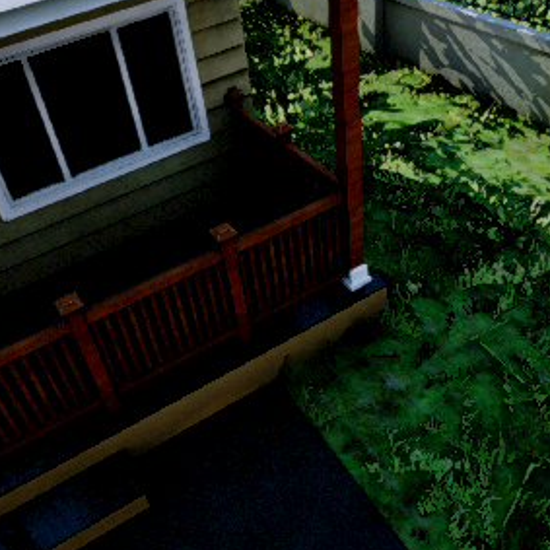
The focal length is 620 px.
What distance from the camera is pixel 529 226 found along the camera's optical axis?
5.99 m

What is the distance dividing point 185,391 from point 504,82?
5482mm

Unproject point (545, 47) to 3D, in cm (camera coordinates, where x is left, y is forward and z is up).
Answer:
(-293, 674, 251)

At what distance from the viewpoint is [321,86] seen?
28.2ft

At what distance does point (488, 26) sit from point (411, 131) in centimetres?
150

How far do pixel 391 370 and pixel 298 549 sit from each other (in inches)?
60.9

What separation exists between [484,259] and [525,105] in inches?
108

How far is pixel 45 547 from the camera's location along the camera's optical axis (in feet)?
13.4

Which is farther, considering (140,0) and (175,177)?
(175,177)

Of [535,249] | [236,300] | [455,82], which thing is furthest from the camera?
[455,82]

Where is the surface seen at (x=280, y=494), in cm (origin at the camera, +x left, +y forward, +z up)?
(-3, 440, -147)

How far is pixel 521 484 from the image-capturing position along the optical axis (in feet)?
14.3

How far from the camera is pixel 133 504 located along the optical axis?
4290 millimetres

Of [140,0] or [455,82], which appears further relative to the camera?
[455,82]

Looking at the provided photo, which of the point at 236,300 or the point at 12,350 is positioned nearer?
the point at 12,350

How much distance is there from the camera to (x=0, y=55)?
14.4 ft

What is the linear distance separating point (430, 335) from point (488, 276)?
2.80 ft

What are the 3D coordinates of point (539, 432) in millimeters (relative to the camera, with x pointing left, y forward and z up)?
(-1836, 4580, -1073)

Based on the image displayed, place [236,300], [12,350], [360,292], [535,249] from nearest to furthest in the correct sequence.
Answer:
[12,350] < [236,300] < [360,292] < [535,249]

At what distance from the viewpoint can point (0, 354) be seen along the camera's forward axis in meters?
3.76

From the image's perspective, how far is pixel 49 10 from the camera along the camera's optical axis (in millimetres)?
2630

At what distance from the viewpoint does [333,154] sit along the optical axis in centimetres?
733

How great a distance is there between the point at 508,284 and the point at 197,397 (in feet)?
9.03
